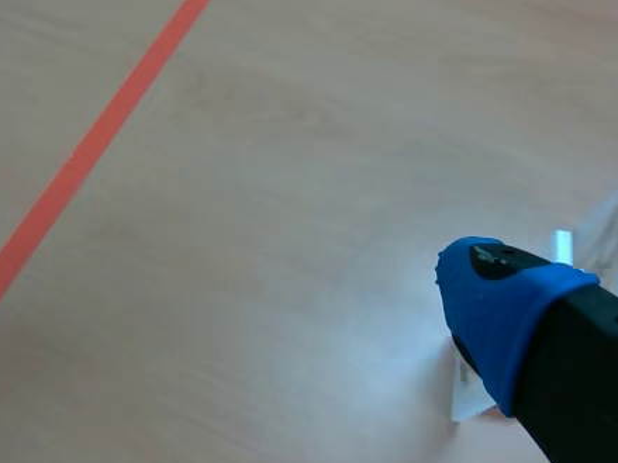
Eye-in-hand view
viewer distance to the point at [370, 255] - 14 in
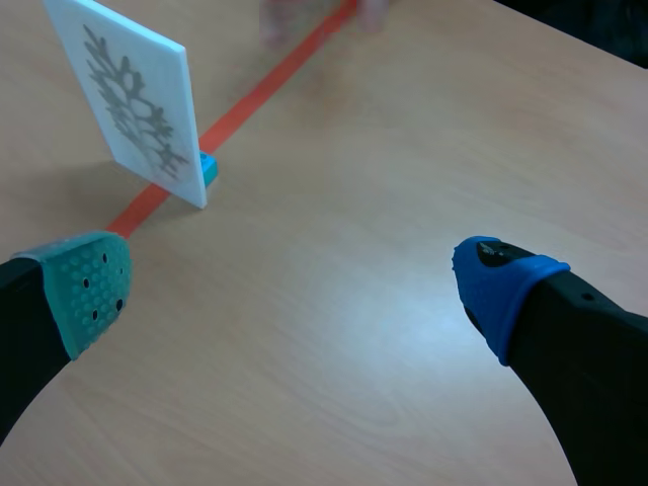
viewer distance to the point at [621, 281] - 14 in
